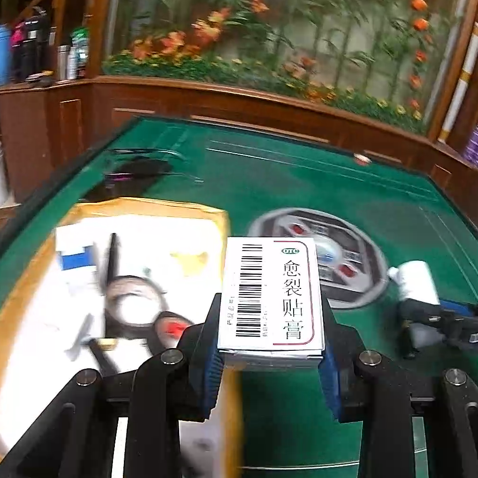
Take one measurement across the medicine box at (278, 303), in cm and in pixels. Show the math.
True span ≈ 3.4 cm
Edges: (221, 303), (321, 303)
Apparent span = 321 - 221 = 100 px
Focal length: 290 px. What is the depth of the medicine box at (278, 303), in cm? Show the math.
Distance from the camera = focal length · true span / apparent span = 290 · 3.4 / 100 = 9.9 cm
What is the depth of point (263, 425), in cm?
18.4
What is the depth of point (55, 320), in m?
0.196
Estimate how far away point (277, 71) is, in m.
1.235
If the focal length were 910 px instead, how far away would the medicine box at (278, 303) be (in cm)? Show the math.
Distance from the camera = focal length · true span / apparent span = 910 · 3.4 / 100 = 30.9 cm
